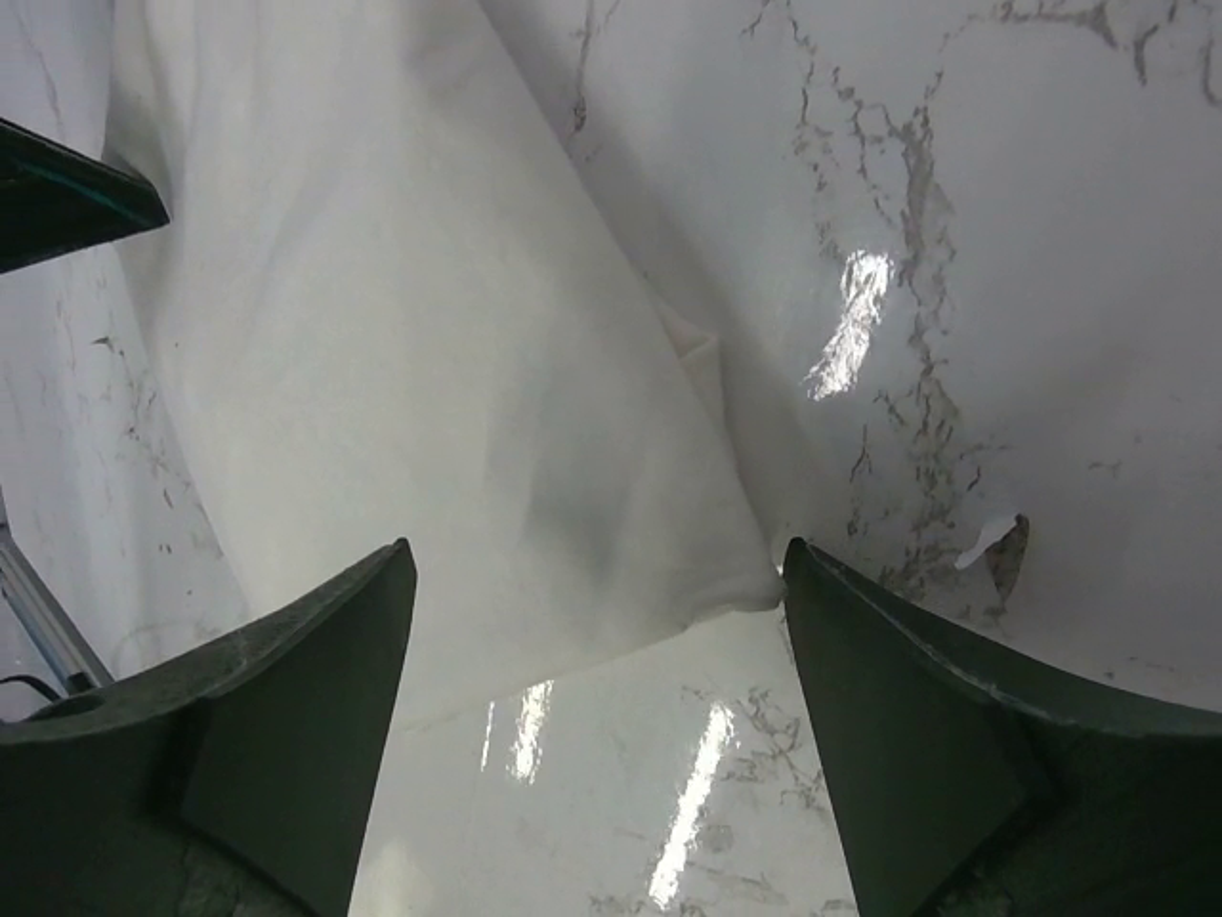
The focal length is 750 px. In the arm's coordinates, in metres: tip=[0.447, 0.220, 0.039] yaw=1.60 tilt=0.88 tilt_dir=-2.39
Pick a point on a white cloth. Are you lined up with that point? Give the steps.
White cloth: pixel (405, 335)
Spot straight below the gripper: (614, 556)
Error right in the picture ≈ -0.063 m
Error up in the picture ≈ 0.042 m
Picture right, in the arm's axes = (cos(yaw), sin(yaw)) = (cos(1.60), sin(1.60)) = (-0.029, 1.000)
Picture up, in the arm's axes = (-sin(yaw), cos(yaw)) = (-1.000, -0.029)
Move = error right × picture right + error up × picture up = -0.063 × (-0.029, 1.000) + 0.042 × (-1.000, -0.029) = (-0.040, -0.064) m
Target = tip + move = (0.447, 0.220) + (-0.040, -0.064) = (0.407, 0.156) m
Length of the move = √((-0.040)² + (-0.064)²) = 0.075 m
Lined up (within 0.02 m)? 0.075 ≥ 0.02, so no
